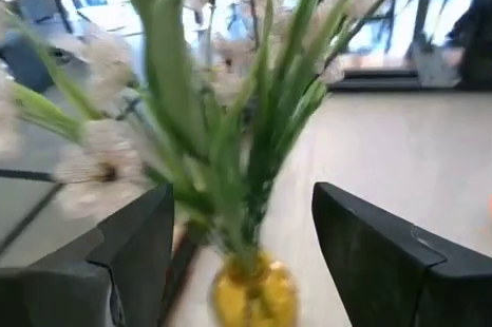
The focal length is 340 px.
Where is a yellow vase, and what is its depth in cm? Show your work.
Pixel: (252, 289)
Endpoints: (213, 288), (296, 288)
Apparent span = 296 - 213 = 83 px
True span ≈ 5.9 cm
Distance = focal length * true span / apparent span = 340 * 5.9 / 83 = 24.2 cm
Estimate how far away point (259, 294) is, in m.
0.234
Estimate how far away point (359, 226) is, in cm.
7.7
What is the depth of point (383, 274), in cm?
6.9
